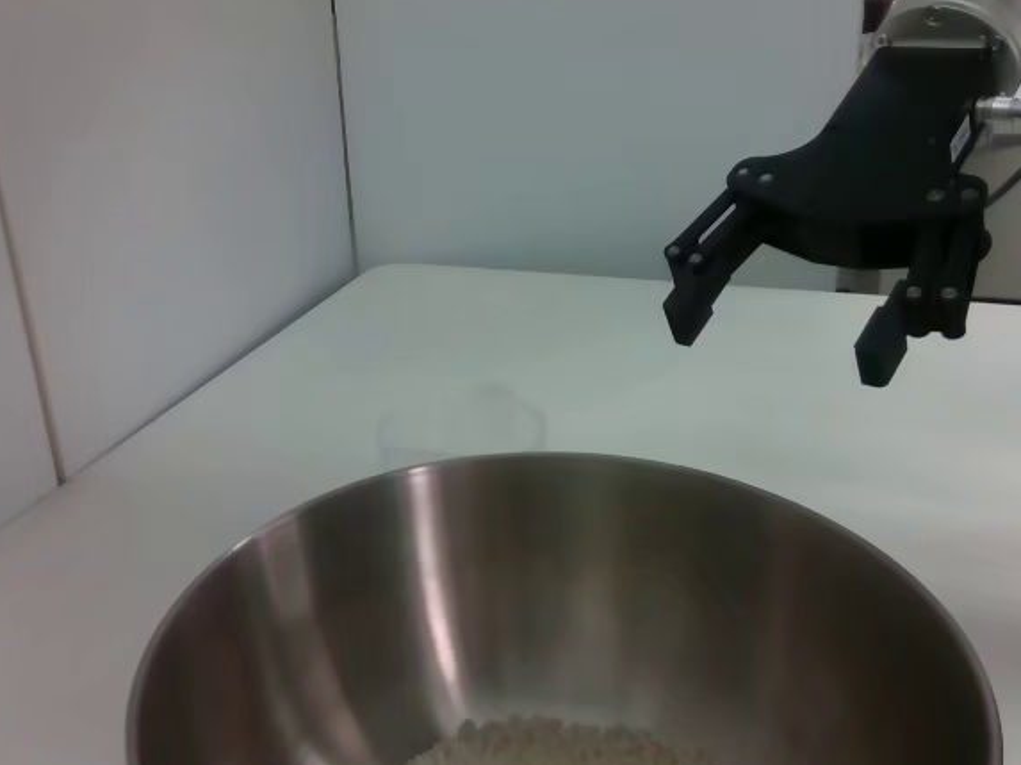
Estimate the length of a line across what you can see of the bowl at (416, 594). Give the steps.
True size ≈ 21.9 cm
Opposite edges: (163, 621), (954, 621)
Apparent size = 954 − 163 = 791 px
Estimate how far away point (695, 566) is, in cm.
37.8
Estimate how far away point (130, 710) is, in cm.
27.5
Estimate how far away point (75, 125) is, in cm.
56.9
